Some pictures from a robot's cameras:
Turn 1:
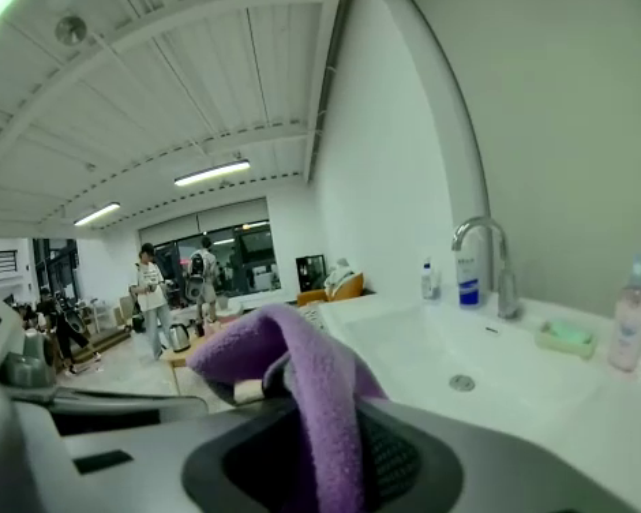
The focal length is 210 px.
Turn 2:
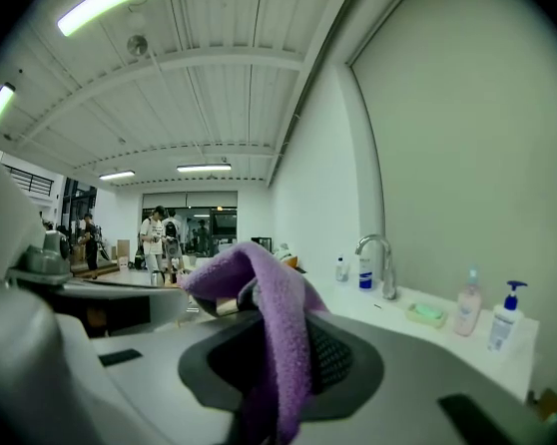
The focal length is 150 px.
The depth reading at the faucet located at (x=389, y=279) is 0.44 m.
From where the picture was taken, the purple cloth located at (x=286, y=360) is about 0.06 m away.
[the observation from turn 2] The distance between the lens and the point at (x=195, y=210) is 4.09 m.
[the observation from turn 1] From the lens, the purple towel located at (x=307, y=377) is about 0.07 m away.
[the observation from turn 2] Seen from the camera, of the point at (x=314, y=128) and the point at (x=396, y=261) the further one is the point at (x=314, y=128).
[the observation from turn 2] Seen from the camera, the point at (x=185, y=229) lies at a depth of 4.00 m.
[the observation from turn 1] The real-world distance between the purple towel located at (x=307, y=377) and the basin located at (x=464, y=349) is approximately 0.60 m.
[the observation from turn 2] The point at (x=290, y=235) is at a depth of 2.23 m.
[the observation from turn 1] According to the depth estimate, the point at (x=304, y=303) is 2.63 m from the camera.
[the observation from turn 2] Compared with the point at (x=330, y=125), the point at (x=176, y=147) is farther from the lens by 1.56 m.
